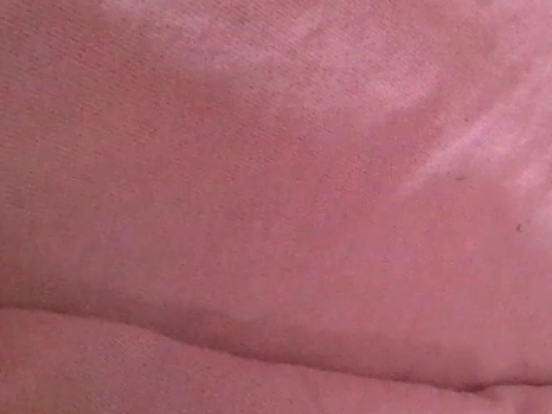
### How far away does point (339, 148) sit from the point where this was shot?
5.2 inches

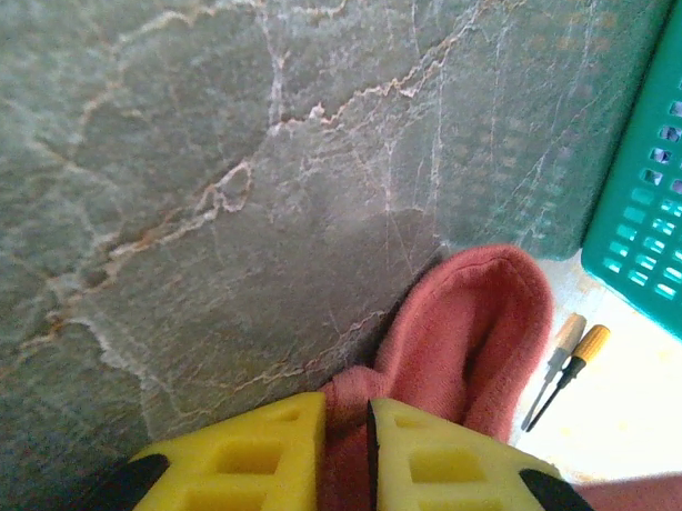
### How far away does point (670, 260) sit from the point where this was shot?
8.3 inches

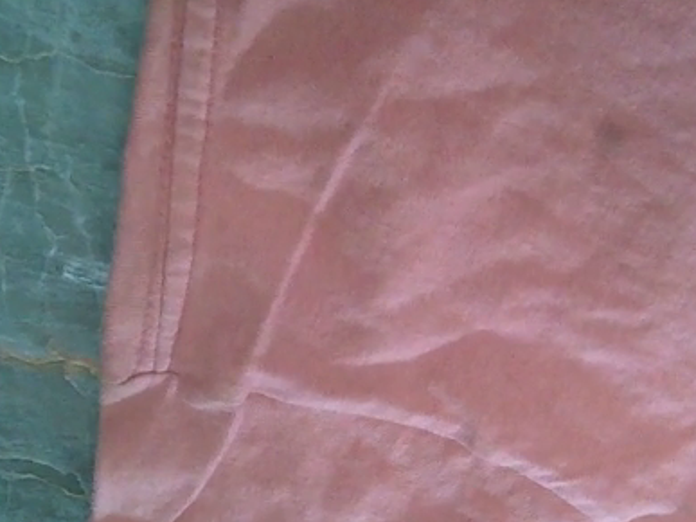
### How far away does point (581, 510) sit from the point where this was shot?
8.2 inches

